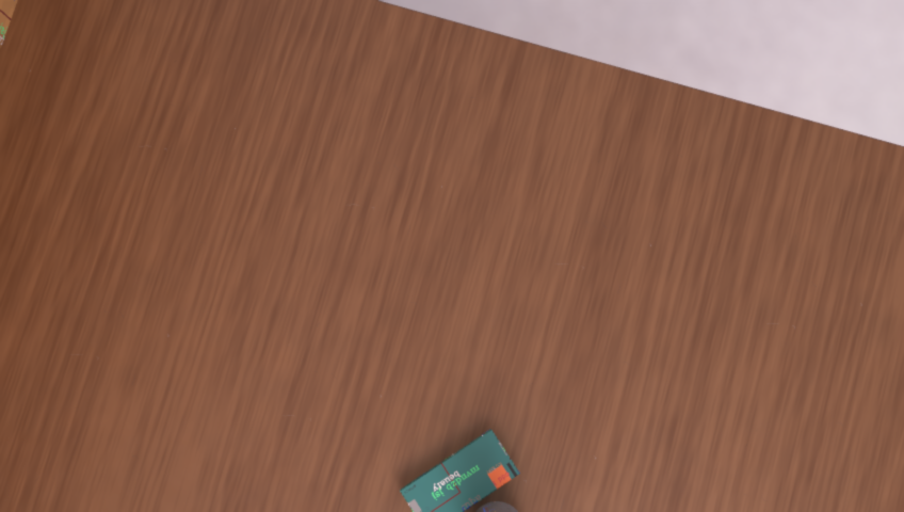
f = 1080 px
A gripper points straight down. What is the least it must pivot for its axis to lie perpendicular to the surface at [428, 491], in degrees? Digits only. 0
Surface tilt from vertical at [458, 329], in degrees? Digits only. 90
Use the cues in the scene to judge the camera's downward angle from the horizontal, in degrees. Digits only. 82
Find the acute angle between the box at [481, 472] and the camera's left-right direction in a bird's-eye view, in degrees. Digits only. 33
